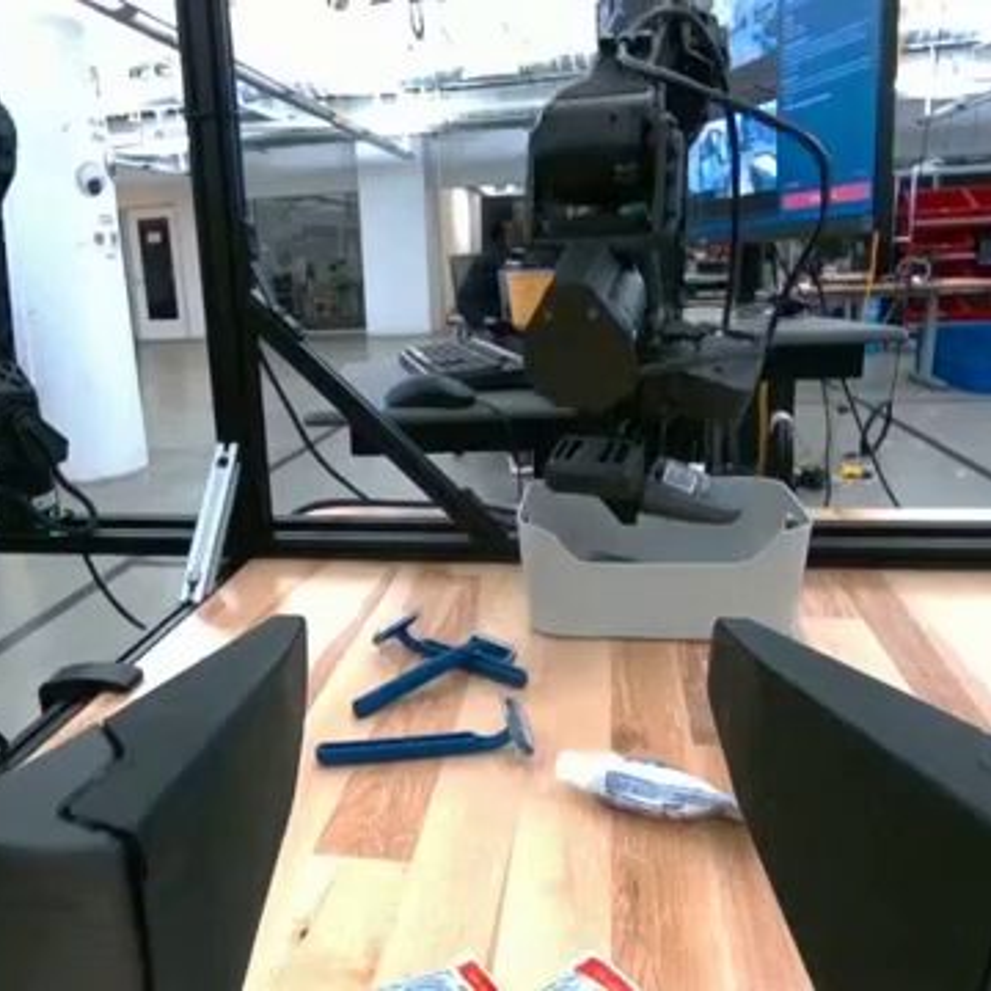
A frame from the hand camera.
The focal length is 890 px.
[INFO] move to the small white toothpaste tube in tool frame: 8.8 cm to the right / 21.5 cm down / 24.6 cm forward.
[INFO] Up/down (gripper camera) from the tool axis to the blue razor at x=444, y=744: Down.
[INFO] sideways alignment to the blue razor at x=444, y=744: 0.2 cm to the left.
